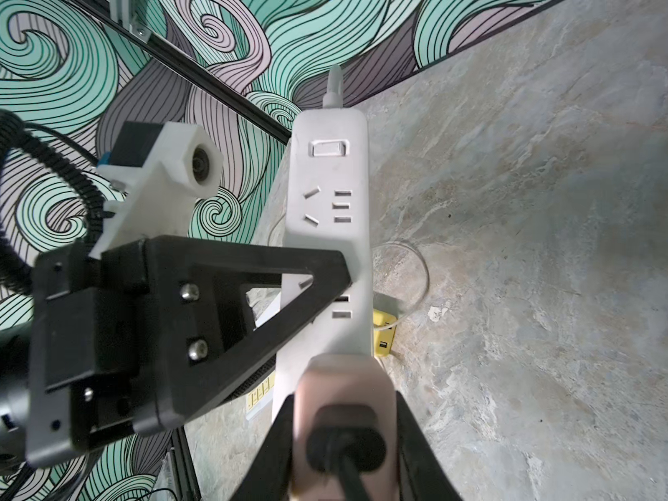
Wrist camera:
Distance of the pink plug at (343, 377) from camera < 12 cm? Yes
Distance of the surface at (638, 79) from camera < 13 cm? No
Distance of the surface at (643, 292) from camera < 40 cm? Yes
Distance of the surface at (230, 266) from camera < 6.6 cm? No
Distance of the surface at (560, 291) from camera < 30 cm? Yes
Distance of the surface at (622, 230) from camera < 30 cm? Yes
